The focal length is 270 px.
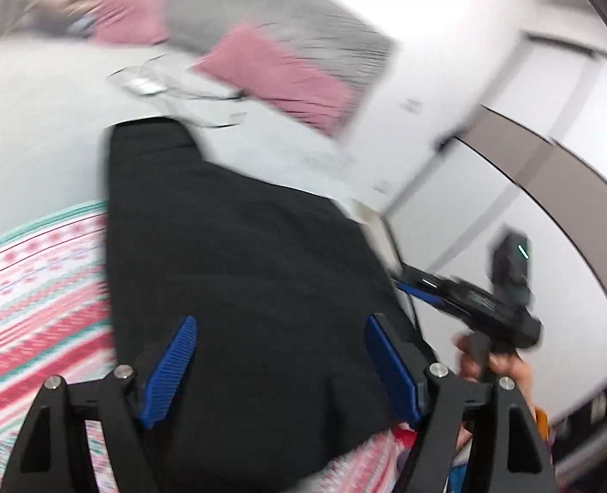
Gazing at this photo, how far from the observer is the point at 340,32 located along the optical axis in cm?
106.9

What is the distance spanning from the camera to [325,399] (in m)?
0.192

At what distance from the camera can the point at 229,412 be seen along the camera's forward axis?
0.146 meters

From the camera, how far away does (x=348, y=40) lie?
110.3cm

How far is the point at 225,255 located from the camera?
23.2cm

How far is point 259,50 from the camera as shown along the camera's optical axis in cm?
94.8

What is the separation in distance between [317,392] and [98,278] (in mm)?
209

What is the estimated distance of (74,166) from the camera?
236mm

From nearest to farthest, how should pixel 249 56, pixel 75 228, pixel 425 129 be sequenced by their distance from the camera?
pixel 75 228 → pixel 249 56 → pixel 425 129

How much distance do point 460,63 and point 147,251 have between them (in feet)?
6.635

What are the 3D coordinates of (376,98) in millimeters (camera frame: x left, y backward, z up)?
(-479, -1437, 934)

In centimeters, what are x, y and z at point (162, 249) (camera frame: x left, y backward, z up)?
(11.7, -19.8, -0.2)

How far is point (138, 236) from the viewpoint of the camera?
0.191 metres

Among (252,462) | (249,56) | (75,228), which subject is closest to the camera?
(252,462)

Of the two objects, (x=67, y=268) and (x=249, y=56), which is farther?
(x=249, y=56)

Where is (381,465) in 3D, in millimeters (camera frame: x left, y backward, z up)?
(-93, -207, -241)

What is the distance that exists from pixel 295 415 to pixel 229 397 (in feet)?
0.175

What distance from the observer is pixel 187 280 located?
0.642 ft

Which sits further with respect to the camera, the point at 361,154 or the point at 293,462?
the point at 361,154

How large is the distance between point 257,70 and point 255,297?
110.6 centimetres

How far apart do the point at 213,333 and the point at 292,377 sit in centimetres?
7.1

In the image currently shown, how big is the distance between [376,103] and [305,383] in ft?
5.577

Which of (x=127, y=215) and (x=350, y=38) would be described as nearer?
(x=127, y=215)
